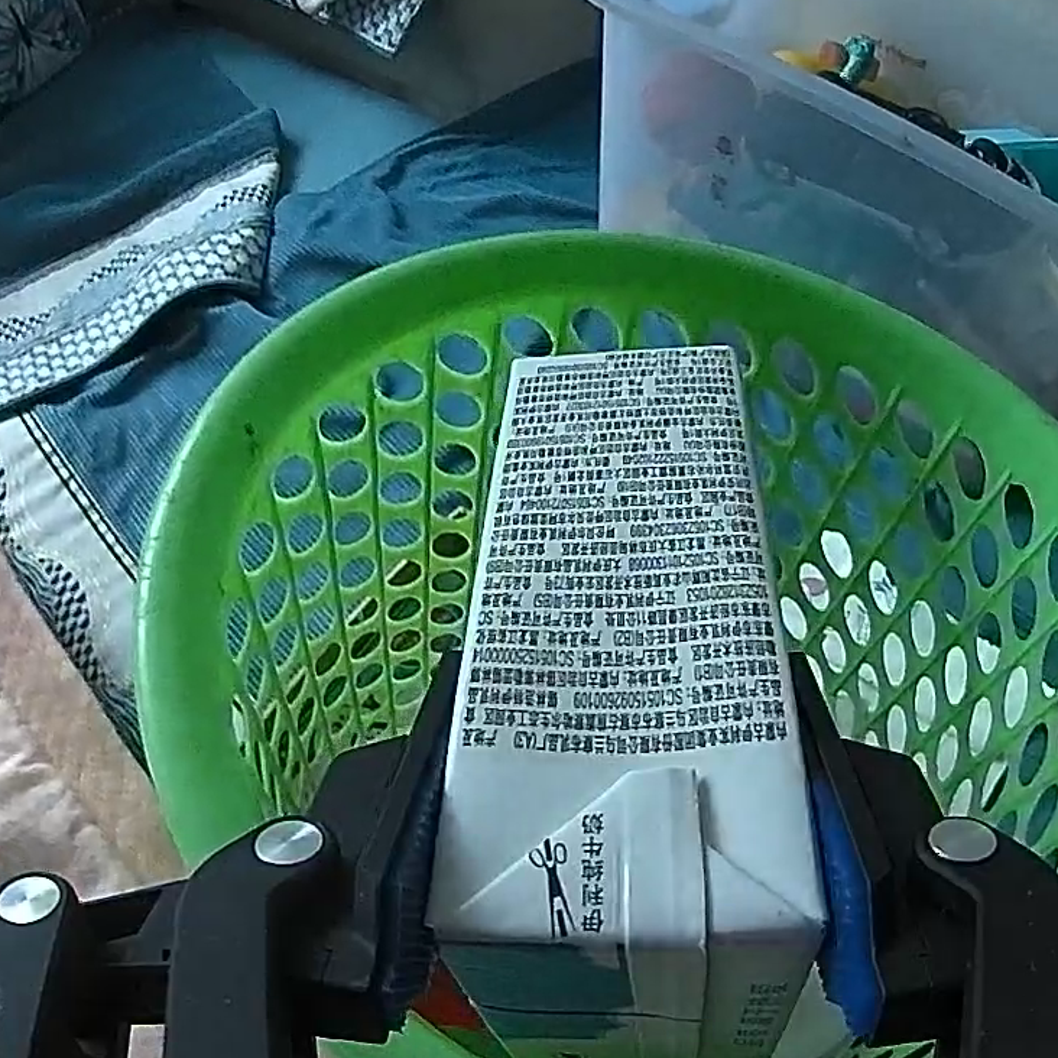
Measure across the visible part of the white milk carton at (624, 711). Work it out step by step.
True size ≈ 3.9 cm
Edges: (453, 723), (792, 700)
Apparent size = sqrt((792 - 453)^2 + (723 - 700)^2) = 340 px
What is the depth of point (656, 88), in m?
0.55
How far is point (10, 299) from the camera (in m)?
0.63
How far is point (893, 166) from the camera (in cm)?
48.0
